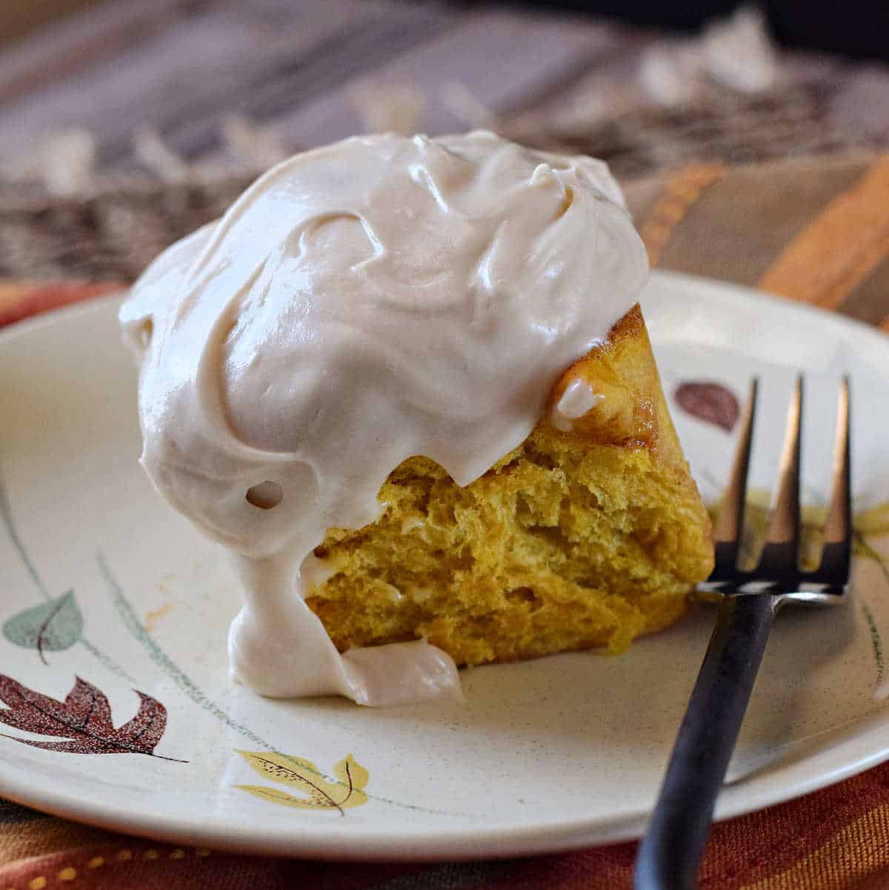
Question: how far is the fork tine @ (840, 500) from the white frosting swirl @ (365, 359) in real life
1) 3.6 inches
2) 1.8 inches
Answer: 1

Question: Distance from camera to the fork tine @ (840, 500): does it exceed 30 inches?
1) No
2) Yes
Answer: 1

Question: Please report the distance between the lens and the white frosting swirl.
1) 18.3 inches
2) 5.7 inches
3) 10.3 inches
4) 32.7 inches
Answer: 3

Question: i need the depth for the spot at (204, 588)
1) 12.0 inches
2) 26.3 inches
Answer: 1

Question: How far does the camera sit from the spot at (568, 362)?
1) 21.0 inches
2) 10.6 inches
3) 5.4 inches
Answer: 2

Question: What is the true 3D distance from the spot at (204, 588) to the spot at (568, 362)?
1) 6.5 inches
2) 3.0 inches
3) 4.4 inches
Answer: 2

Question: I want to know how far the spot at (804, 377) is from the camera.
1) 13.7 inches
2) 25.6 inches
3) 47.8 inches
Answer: 1

